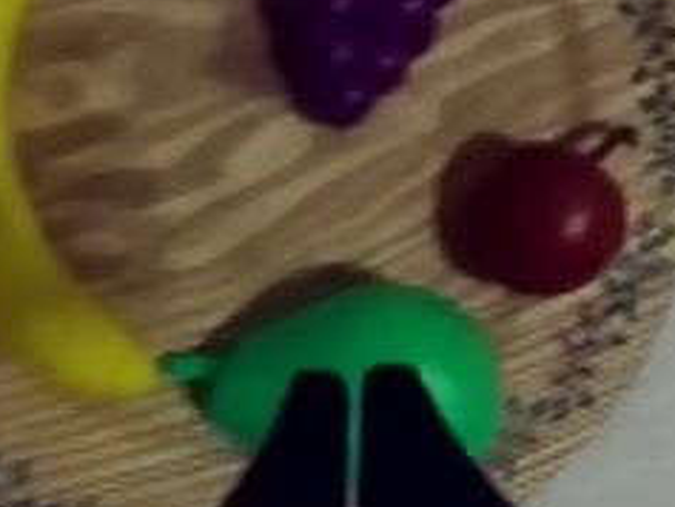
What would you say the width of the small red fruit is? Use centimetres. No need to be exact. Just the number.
6
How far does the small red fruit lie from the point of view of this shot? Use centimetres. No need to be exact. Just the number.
35
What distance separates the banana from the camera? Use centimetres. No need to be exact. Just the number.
31
